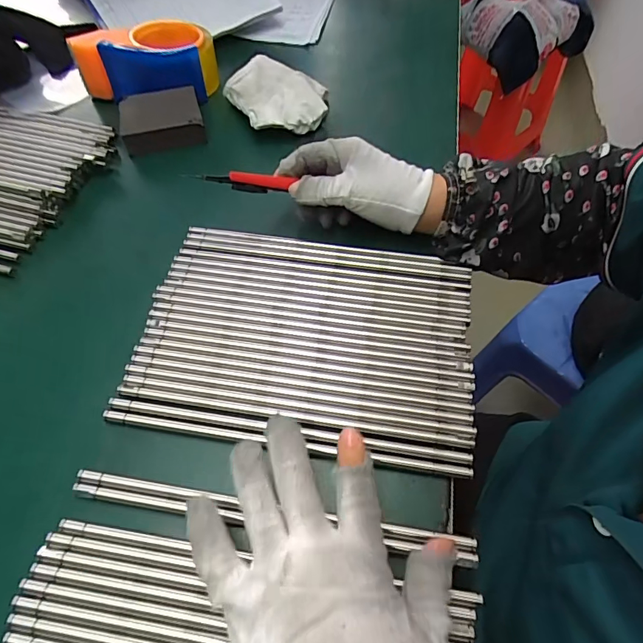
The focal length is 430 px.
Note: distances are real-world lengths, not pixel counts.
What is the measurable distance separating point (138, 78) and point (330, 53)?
0.774 feet

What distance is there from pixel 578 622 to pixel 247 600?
0.150 m

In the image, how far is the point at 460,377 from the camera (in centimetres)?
30.8

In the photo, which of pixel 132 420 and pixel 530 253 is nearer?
pixel 132 420

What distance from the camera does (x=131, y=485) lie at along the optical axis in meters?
0.271

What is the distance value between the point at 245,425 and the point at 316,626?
0.131 metres

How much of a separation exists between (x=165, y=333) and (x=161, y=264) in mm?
72

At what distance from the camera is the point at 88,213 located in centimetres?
40.7

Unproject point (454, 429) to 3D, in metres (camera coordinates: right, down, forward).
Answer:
(0.089, 0.072, 0.288)

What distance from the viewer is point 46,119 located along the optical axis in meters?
0.456

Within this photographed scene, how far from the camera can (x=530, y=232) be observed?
14.01 inches

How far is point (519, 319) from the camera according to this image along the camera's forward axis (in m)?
0.724

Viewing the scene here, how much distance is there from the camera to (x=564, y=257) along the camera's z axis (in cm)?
36.6

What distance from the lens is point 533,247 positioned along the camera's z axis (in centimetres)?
36.5

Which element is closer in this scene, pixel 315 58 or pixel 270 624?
pixel 270 624

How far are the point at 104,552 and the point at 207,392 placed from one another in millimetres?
109

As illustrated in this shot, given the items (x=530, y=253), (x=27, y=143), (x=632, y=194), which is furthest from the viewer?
(x=27, y=143)

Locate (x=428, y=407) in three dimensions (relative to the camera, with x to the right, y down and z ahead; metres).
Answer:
(0.074, 0.059, 0.297)

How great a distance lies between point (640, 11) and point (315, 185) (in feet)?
5.016

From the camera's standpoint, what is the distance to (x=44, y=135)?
1.436ft

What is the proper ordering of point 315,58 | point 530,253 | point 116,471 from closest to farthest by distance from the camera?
point 116,471 < point 530,253 < point 315,58

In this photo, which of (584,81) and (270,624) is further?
(584,81)

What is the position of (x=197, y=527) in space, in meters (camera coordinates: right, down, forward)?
(-0.064, 0.107, 0.224)
